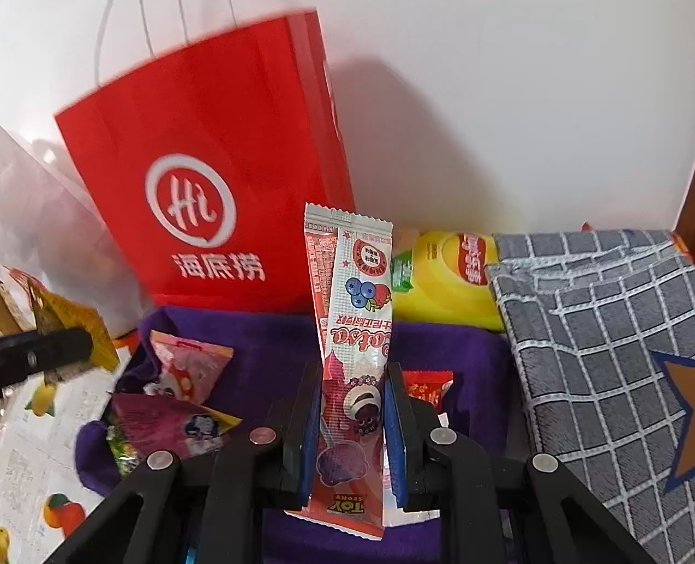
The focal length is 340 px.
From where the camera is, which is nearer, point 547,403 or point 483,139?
point 547,403

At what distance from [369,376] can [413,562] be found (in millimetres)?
166

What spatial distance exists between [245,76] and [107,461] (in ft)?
1.060

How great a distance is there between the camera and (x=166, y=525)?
48mm

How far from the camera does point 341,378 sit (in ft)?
0.351

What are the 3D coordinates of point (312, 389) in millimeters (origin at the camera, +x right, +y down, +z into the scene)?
(-11, 32, 97)

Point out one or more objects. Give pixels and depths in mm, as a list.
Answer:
- yellow packet [72,320]: 132 mm
- yellow chip bag [450,270]: 298 mm

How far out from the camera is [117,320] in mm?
330

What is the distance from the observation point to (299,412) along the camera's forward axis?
0.087 metres

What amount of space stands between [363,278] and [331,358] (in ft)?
0.097

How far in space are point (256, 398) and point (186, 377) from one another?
0.064 m

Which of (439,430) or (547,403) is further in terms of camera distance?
(547,403)

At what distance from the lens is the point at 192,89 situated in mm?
166

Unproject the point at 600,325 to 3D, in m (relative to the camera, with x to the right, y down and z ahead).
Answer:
(0.225, 0.038, 0.236)

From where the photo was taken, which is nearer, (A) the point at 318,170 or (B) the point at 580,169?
(A) the point at 318,170

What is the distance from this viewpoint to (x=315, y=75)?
186 mm

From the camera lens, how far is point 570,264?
262 mm

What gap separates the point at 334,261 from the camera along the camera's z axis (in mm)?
114
